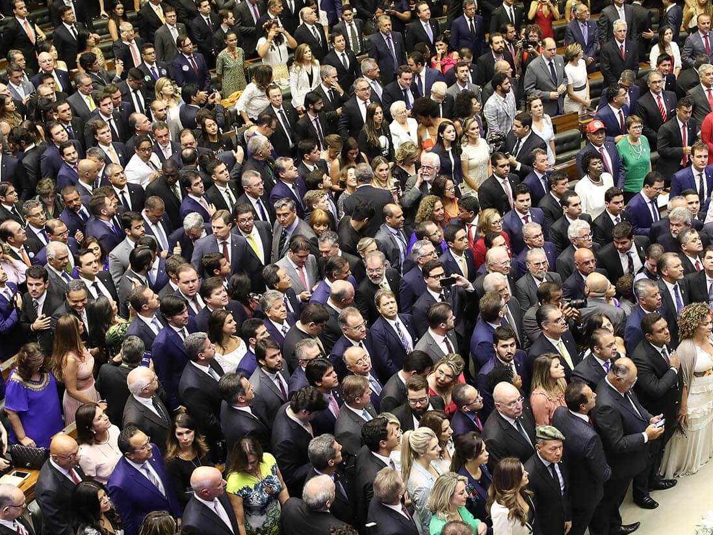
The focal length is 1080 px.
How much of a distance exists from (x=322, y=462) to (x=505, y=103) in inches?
241

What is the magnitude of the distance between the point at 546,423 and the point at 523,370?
0.99 m

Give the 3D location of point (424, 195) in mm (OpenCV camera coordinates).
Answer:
(614, -646, 9678)

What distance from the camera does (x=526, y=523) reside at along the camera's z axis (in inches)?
239

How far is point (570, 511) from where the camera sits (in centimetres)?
667

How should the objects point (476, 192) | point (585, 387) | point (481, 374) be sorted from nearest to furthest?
1. point (585, 387)
2. point (481, 374)
3. point (476, 192)

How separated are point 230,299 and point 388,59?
17.9ft

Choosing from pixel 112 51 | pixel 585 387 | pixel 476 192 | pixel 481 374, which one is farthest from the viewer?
pixel 112 51

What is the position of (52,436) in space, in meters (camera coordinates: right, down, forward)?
(-1.93, 1.07, 7.03)

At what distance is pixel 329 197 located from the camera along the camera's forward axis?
9525 mm

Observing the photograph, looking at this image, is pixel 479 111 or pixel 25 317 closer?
pixel 25 317

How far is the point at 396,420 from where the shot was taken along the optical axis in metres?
6.33

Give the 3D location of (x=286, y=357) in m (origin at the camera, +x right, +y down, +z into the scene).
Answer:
(-0.48, 0.62, 7.55)

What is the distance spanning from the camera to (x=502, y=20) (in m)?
13.2

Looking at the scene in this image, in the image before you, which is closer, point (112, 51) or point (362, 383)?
point (362, 383)

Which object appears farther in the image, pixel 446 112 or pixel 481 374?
pixel 446 112

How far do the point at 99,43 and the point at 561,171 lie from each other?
7071 mm

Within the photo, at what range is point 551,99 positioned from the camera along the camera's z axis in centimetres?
1165

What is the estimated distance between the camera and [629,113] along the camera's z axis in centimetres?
1117

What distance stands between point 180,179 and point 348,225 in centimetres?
168

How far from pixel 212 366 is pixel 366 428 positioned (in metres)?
1.49

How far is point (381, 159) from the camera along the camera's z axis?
32.4 feet

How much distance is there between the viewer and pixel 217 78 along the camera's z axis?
42.8ft
